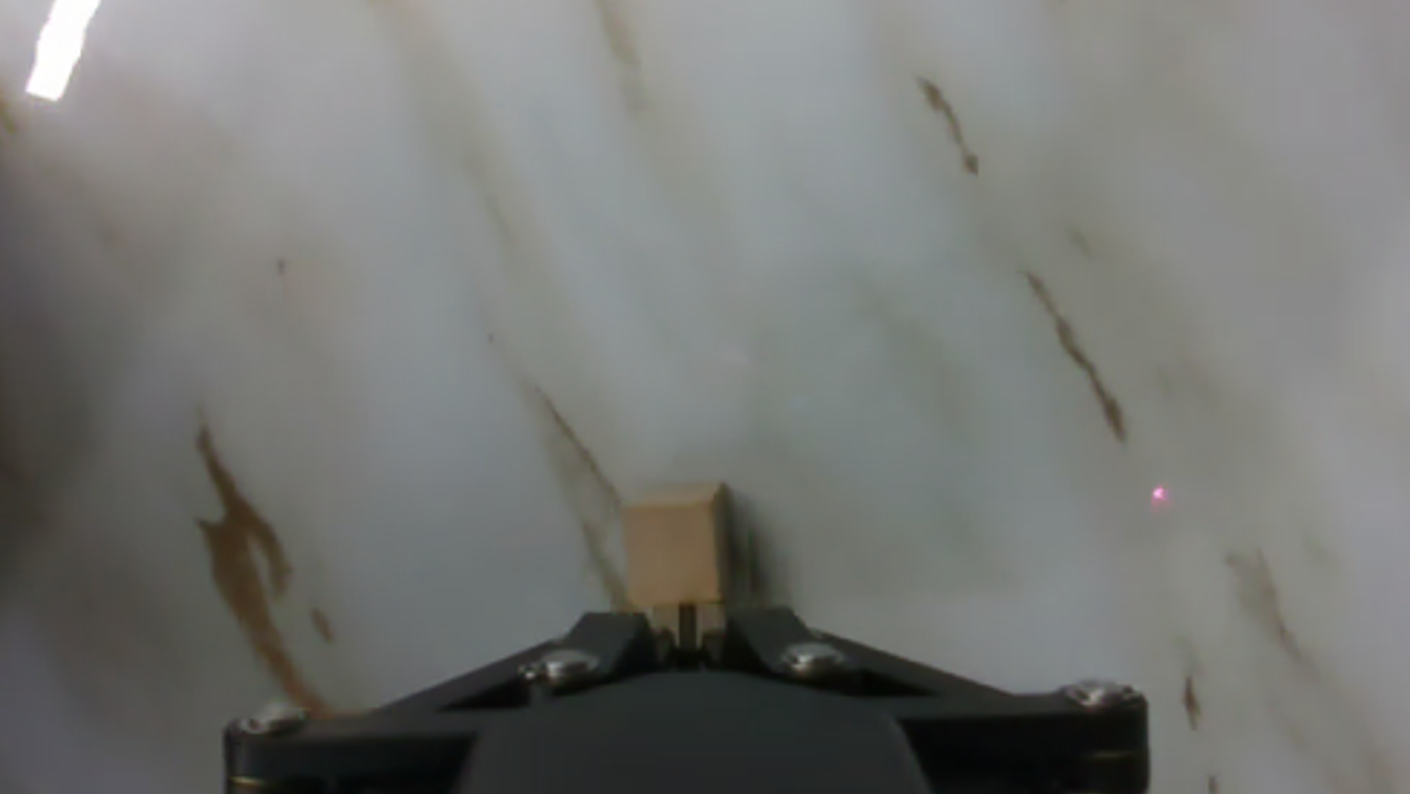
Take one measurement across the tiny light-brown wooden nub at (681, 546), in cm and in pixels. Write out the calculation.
Actual size ~ 2.0 cm
Edge pixels: (625, 546), (726, 546)
Size in pixels = 726 - 625 = 101 px
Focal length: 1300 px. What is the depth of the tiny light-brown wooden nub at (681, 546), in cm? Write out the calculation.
Depth = focal length * actual size / size in pixels = 1300 * 2.0 / 101 = 25.7 cm
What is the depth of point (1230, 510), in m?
0.258
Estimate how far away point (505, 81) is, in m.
0.283
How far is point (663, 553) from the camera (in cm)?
25.5
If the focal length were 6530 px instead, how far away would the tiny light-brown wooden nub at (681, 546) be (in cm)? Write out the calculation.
Depth = focal length * actual size / size in pixels = 6530 * 2.0 / 101 = 129.3 cm
